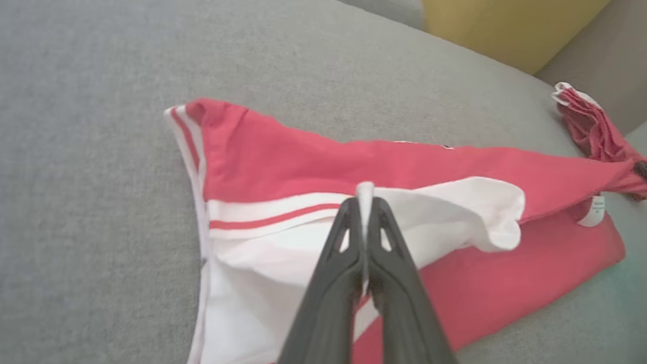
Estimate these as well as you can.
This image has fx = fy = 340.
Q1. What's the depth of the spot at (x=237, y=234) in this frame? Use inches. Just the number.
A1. 6.3

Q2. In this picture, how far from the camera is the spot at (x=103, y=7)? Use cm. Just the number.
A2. 23.7

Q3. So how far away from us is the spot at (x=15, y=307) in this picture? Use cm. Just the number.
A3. 13.7

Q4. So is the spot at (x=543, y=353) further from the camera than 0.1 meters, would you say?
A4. Yes

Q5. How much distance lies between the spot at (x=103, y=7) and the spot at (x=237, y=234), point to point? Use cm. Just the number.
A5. 19.3

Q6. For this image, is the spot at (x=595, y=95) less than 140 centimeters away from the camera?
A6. Yes

